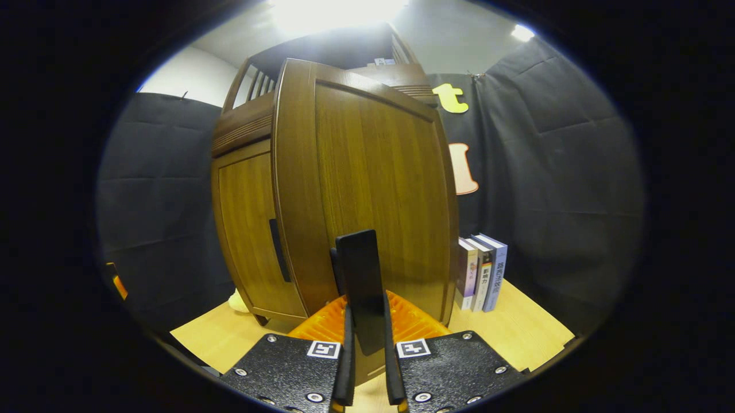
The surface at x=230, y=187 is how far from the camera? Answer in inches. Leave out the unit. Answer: 13.1
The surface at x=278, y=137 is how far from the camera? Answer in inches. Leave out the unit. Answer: 4.8
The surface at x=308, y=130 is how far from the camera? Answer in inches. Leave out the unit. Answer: 5.5
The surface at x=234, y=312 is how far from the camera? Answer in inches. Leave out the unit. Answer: 17.3
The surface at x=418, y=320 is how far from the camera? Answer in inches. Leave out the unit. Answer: 3.7
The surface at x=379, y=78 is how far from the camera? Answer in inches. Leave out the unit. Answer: 11.1
